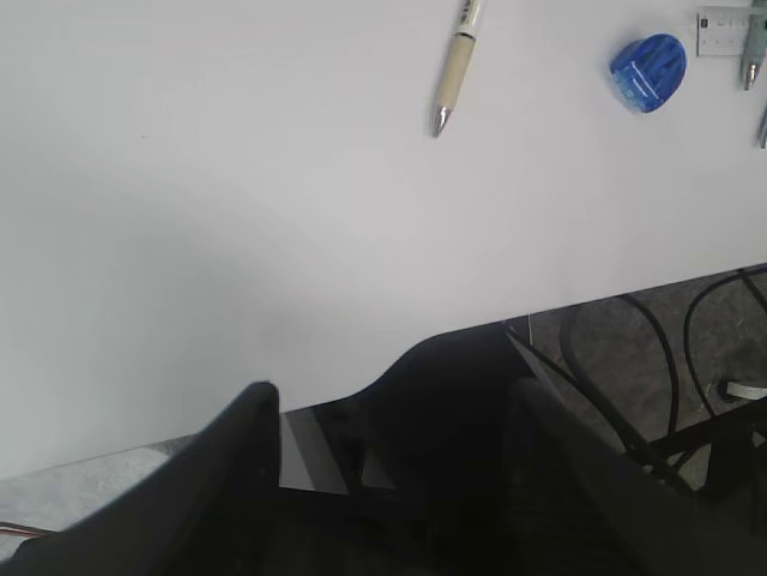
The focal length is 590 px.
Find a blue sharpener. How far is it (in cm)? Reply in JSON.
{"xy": [647, 72], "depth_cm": 34.0}
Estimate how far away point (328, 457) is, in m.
0.715
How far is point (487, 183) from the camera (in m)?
0.338
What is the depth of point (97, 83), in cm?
27.6
